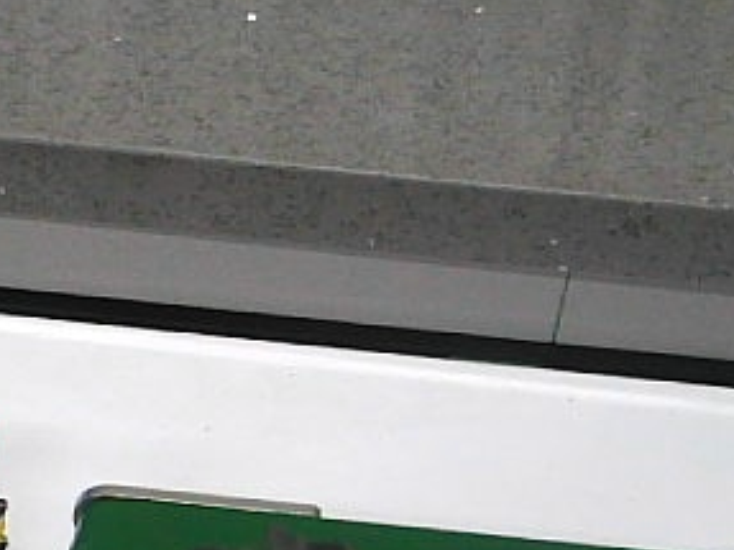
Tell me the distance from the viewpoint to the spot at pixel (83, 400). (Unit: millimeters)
543

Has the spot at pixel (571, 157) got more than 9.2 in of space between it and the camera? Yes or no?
yes

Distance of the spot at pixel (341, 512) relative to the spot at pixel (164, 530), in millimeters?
126

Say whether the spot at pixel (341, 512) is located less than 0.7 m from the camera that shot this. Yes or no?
yes

